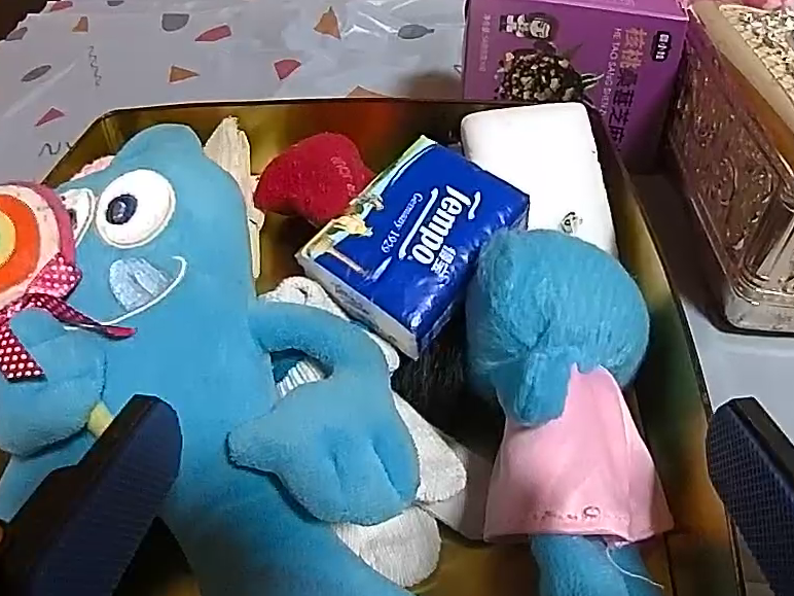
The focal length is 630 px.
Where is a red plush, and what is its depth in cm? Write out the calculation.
Location: (315, 176)
Opposite edges: (280, 214), (353, 142)
Size in the image = √((353 - 280)² + (214 - 142)²) = 103 px
True size ≈ 4.8 cm
Depth = focal length · true size / size in the image = 630 · 4.8 / 103 = 29.4 cm
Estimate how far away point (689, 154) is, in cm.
31.5
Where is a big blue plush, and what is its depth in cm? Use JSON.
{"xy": [243, 402], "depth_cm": 16.4}
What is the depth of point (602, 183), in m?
0.272
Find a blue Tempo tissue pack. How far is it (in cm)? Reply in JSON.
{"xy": [418, 238], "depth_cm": 22.2}
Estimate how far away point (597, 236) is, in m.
0.260
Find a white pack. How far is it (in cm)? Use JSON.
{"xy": [536, 155], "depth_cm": 26.9}
